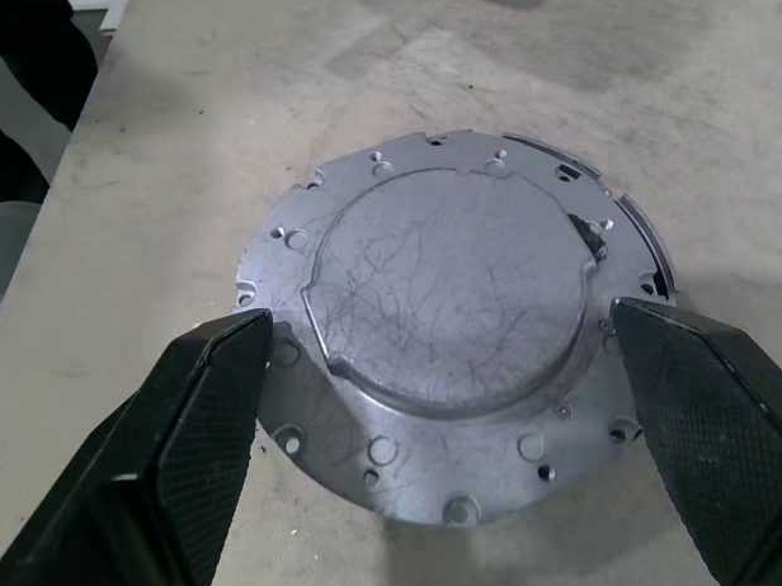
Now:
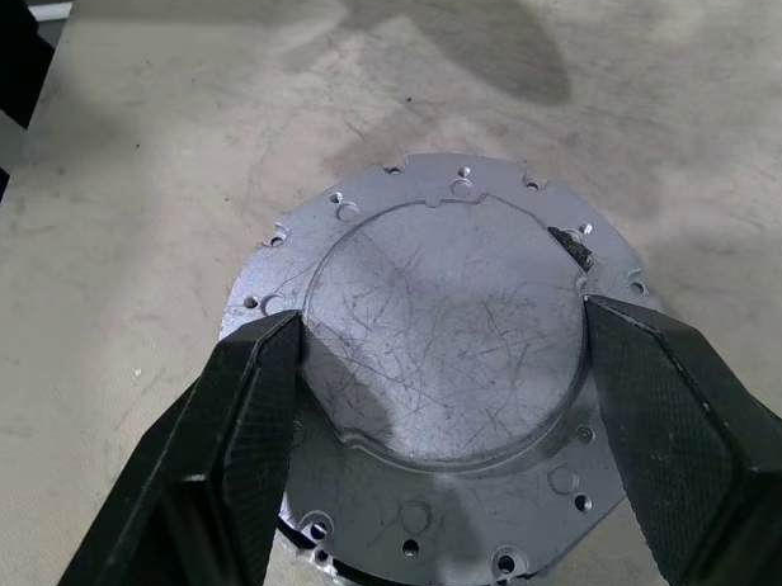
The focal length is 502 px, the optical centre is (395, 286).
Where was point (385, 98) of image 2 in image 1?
[446, 83]
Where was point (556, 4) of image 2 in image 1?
[616, 8]
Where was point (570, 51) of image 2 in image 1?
[629, 53]
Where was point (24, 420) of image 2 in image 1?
[82, 365]
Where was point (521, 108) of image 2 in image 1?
[580, 103]
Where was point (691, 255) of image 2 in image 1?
[747, 252]
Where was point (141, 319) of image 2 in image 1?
[201, 275]
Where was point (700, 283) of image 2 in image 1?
[755, 279]
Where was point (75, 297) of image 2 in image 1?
[135, 251]
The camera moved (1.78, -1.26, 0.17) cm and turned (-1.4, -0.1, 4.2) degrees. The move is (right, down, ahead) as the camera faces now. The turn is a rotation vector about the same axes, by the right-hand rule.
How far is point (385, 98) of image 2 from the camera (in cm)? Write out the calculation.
Match in image 1: (446, 83)
Lens distortion: small
Corrected for the turn = (446, 83) rotated by (1.4, 0.1, -4.2) degrees = (432, 65)
Shift in x = 432 − 385 = 47 px
Pixels from centre = 432 − 395 = 37 px
Depth = (focal length × move right − pixels from centre × move ahead) / shift = (502 × 1.78 − 37 × 0.17) / 47 = (893.56 − 6.29) / 47 = 887.27 / 47 = 18.9 cm
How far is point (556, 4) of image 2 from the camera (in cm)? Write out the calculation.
Match in image 1: (616, 8)
Lens distortion: small
Corrected for the turn = (616, 8) rotated by (1.4, 0.1, -4.2) degrees = (599, -24)
Shift in x = 599 − 556 = 43 px
Pixels from centre = 599 − 395 = 204 px
Depth = (focal length × move right − pixels from centre × move ahead) / shift = (502 × 1.78 − 204 × 0.17) / 43 = (893.56 − 34.68) / 43 = 858.88 / 43 = 20.0 cm
